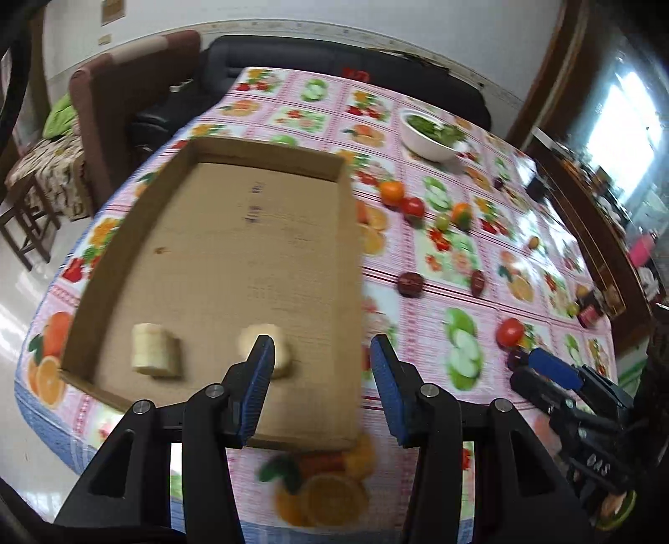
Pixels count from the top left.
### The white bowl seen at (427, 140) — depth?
36.2 centimeters

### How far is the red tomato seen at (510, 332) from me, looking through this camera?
20.7 centimeters

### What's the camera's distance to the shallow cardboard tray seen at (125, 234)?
18.3 centimeters

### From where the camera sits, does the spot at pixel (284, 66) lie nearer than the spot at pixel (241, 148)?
no

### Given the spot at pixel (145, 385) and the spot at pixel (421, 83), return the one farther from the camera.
the spot at pixel (421, 83)

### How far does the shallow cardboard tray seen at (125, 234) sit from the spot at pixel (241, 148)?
17.4 centimeters

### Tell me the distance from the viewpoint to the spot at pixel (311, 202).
28.1 centimeters

